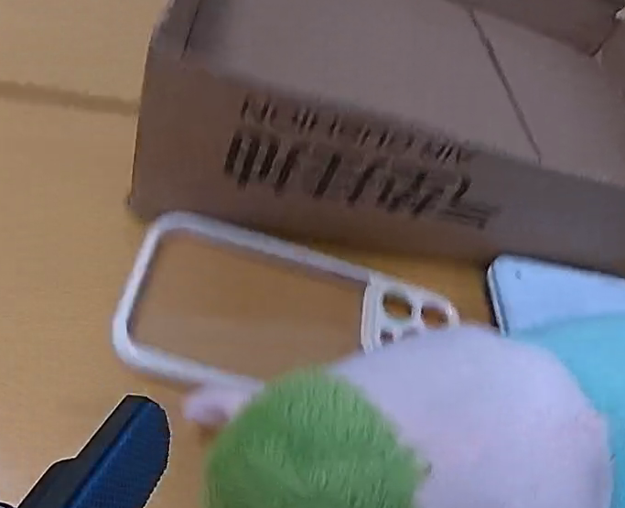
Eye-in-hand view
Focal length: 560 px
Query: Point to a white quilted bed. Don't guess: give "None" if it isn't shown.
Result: None
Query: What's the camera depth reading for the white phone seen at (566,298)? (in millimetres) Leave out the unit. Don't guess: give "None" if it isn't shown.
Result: 269
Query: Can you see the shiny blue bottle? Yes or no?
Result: no
